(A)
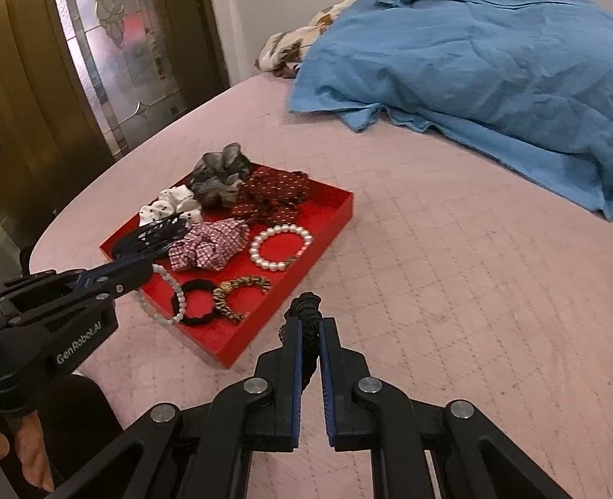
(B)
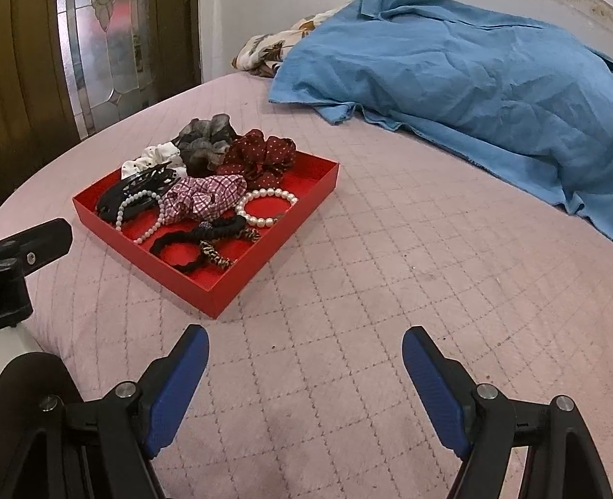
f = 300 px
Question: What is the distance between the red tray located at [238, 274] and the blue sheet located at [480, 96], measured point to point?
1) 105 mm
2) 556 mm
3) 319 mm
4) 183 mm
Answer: 2

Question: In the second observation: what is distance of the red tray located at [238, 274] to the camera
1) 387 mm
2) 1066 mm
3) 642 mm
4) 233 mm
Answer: 4

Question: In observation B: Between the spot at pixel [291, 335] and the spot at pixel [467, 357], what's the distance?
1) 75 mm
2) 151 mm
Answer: 2

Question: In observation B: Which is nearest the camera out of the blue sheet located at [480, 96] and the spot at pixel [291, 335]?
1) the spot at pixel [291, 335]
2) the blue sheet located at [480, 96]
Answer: 1

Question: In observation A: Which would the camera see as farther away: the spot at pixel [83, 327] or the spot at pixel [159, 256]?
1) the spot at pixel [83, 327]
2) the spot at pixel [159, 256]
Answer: 2

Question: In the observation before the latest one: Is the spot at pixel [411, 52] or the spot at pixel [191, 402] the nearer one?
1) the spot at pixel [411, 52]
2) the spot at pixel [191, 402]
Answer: 2

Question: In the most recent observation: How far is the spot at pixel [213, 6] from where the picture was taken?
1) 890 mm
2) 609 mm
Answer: 1

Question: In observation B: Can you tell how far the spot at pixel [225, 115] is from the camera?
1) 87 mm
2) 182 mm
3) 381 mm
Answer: 3

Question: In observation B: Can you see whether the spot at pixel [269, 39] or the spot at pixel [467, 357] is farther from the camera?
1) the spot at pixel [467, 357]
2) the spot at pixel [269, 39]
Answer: 2

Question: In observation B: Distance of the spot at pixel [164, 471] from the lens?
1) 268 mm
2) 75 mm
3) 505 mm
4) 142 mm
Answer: 4

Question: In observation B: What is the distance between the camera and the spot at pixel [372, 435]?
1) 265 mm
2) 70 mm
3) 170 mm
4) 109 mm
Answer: 3

